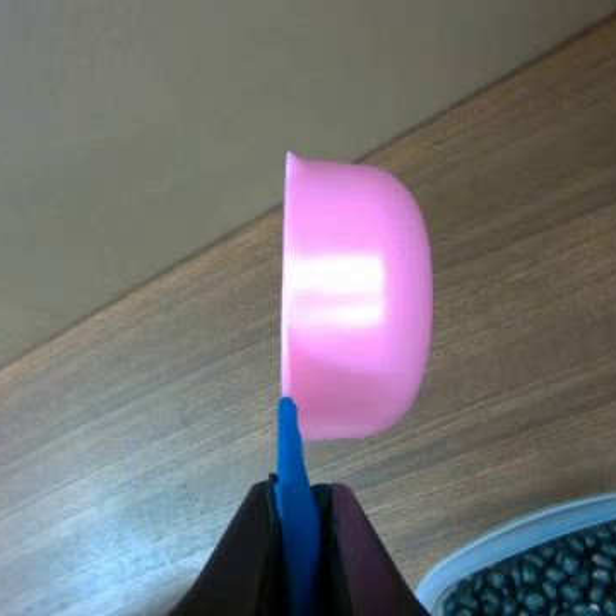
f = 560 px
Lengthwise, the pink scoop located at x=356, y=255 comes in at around 58 millimetres.
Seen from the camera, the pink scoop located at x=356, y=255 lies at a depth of 107 millimetres.
